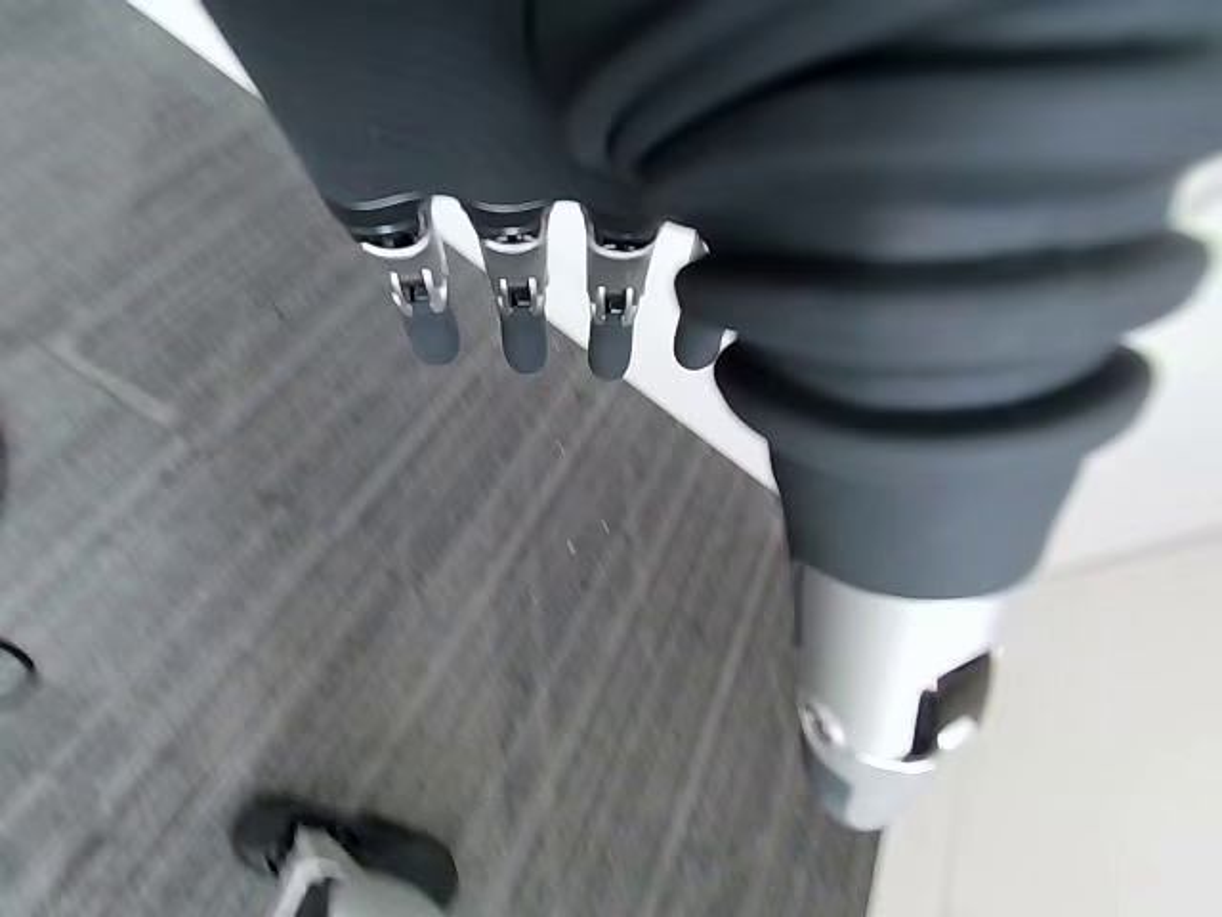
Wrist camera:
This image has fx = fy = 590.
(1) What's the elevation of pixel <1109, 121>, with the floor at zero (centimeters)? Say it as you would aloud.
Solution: Sixty-five centimetres
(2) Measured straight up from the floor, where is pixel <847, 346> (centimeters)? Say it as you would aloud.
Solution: Sixty-two centimetres
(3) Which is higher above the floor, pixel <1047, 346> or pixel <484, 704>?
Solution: Pixel <1047, 346>
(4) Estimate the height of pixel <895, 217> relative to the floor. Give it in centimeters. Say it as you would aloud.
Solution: Sixty-three centimetres
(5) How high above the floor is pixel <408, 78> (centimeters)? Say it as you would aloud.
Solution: Sixty-one centimetres
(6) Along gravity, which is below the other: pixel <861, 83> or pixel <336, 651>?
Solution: Pixel <336, 651>
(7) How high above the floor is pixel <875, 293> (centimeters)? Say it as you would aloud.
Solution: Sixty-three centimetres
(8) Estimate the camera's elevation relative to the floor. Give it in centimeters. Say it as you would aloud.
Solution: Sixty-six centimetres
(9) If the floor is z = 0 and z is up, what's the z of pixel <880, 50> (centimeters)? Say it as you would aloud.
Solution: Sixty-four centimetres
